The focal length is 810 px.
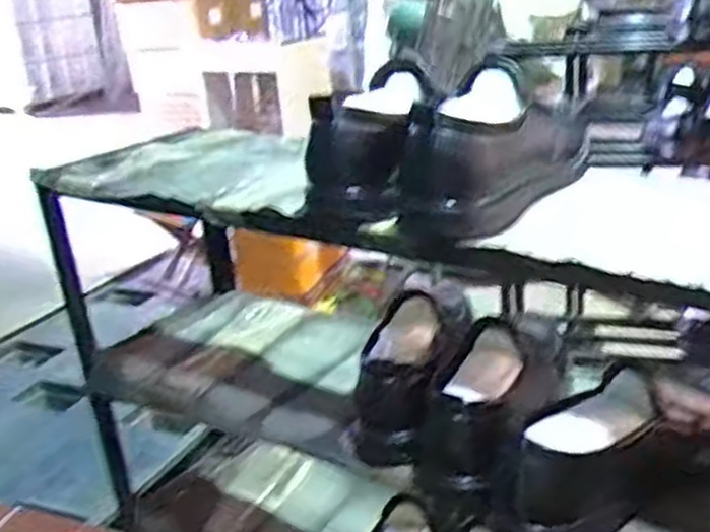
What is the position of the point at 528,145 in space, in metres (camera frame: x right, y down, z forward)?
(0.144, -0.100, 0.655)

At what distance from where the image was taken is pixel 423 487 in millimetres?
713

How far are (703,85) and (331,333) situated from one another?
144.3 centimetres

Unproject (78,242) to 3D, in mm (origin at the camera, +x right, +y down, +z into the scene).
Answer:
(-870, -78, 2634)

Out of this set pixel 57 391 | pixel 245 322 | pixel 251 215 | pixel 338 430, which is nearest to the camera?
pixel 251 215

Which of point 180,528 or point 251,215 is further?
point 180,528

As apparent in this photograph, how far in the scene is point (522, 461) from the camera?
58.9 cm

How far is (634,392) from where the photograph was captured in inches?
25.15

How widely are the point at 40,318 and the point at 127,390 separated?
1.864 meters

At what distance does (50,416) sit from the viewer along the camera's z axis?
2.268 meters

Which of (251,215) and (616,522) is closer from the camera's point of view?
(616,522)

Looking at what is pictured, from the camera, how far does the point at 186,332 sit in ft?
3.367

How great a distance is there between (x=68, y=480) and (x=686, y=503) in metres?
1.939

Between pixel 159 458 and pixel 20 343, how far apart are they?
3.268 ft

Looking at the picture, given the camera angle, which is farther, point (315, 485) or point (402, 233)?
point (315, 485)

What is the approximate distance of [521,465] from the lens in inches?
23.26

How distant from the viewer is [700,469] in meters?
0.631

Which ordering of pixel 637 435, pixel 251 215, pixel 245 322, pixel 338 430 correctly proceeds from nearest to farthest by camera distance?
pixel 637 435 → pixel 251 215 → pixel 338 430 → pixel 245 322

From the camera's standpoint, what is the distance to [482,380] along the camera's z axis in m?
0.684

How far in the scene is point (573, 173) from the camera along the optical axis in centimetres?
69.2

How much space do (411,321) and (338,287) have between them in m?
2.086

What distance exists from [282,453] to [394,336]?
1.415 feet

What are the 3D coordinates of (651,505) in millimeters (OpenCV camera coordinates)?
(233, 188, 626)
